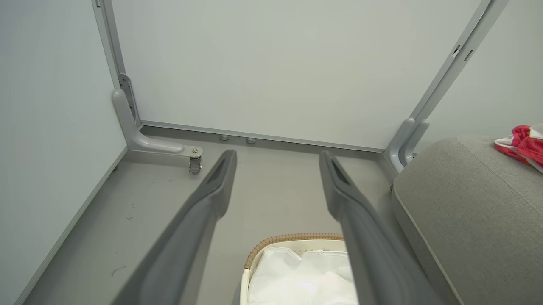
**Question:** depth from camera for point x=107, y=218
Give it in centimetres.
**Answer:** 54.3 cm

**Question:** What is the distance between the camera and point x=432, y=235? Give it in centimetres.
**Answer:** 49.6 cm

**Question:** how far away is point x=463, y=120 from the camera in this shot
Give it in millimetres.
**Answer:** 798 mm

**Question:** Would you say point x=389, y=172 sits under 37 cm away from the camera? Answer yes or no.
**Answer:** No

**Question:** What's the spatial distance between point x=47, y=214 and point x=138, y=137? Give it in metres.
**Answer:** 0.321 m

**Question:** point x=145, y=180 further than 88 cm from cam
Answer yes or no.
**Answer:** No

